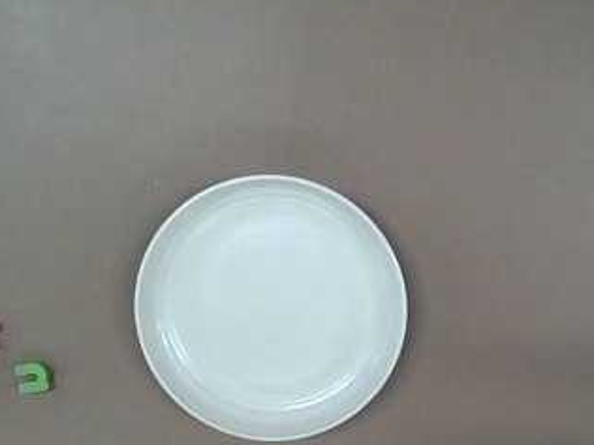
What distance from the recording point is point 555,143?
0.528 meters

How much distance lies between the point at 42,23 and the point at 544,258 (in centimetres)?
40.7

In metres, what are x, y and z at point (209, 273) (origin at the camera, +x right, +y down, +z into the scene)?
(-0.065, 0.039, 0.552)

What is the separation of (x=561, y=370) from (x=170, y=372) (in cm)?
29.9

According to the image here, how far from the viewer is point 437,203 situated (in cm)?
54.0

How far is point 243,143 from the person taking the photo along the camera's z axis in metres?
0.550

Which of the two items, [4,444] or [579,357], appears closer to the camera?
[579,357]

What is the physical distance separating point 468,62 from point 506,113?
0.150ft

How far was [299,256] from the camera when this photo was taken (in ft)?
1.789

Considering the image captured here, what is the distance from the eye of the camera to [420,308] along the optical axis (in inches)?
21.52

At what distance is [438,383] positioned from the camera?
54.9 centimetres

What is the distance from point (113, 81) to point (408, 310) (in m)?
0.276

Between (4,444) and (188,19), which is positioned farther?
(4,444)

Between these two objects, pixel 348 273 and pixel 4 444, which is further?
pixel 4 444

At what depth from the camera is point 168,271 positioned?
0.547m

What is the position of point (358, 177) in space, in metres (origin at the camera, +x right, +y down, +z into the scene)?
(0.046, -0.033, 0.544)

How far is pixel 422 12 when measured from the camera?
0.531 meters

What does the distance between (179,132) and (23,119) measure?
11.6 centimetres

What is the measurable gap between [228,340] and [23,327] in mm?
161

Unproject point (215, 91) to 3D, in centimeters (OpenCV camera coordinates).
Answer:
(-5.9, -9.5, 54.9)

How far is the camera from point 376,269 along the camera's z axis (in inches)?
20.96
